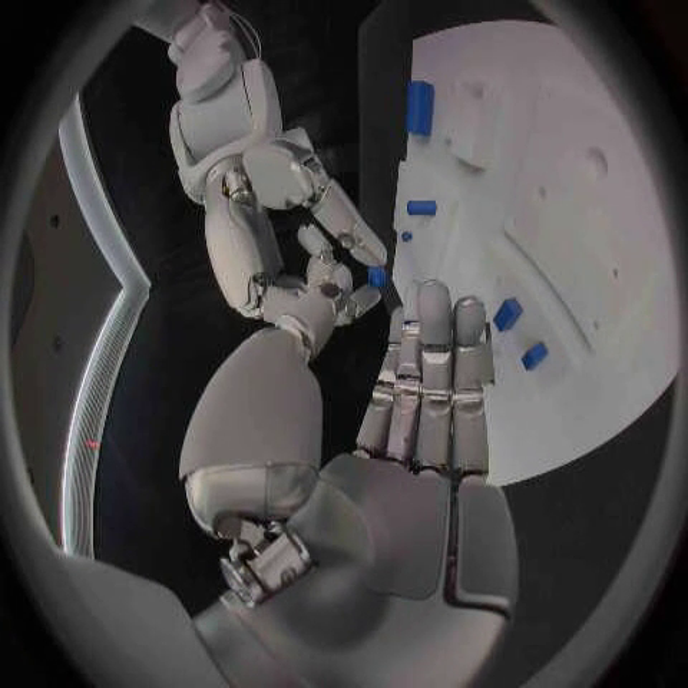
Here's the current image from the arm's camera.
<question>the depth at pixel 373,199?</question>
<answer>~49.5 centimetres</answer>
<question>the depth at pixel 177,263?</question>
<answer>~106.7 centimetres</answer>
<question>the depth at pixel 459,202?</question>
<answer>~17.8 centimetres</answer>
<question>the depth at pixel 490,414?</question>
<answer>~19.0 centimetres</answer>
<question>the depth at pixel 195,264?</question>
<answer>~107.2 centimetres</answer>
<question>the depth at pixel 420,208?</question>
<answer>~20.8 centimetres</answer>
